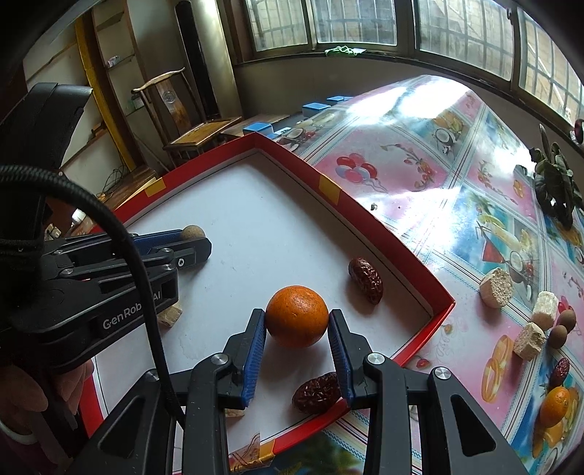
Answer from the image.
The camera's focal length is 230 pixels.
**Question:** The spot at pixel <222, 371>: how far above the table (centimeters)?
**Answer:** 6.2

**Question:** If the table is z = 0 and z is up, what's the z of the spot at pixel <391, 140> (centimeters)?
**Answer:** 2.7

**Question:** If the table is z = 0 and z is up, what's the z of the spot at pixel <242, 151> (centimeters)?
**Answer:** 2.6

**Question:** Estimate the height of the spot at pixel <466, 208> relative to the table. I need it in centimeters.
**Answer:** 0.0

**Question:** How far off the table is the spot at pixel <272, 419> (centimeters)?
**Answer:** 0.0

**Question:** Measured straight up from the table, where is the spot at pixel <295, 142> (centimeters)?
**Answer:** 2.3

